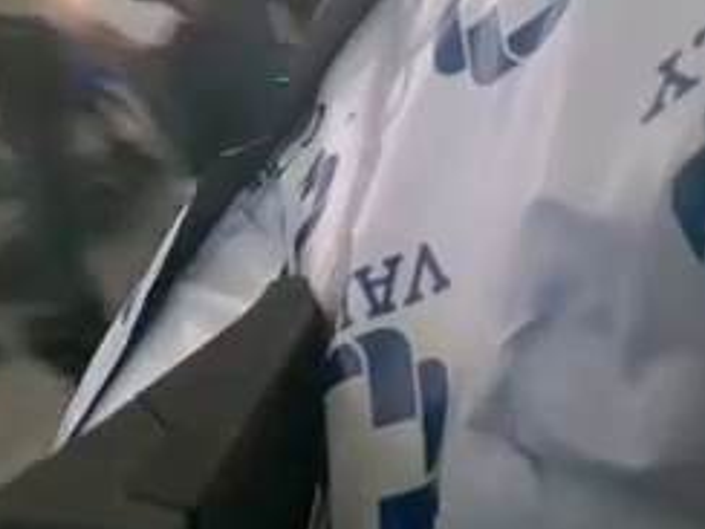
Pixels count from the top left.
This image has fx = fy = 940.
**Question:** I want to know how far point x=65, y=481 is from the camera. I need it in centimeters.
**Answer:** Roughly 6.8 centimeters.

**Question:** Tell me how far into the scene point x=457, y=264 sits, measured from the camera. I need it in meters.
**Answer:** Somewhere near 0.078 meters.

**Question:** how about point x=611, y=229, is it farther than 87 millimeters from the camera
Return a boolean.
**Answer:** False

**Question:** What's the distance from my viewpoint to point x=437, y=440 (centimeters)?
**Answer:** Somewhere near 7.6 centimeters.

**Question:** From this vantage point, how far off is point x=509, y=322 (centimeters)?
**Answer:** The depth is 7.2 centimeters.

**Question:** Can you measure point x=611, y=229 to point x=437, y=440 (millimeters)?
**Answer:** I'd say 22 millimeters.

